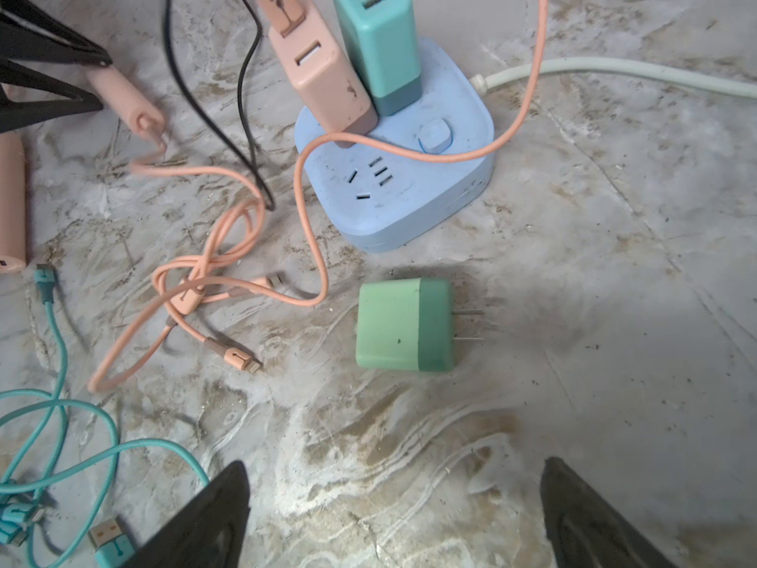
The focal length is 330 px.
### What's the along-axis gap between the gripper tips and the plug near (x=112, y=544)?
about 4.2 cm

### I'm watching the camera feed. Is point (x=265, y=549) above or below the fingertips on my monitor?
below

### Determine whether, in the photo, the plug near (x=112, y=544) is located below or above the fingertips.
below

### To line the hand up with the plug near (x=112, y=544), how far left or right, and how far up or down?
left: 16.1 cm, down: 11.4 cm

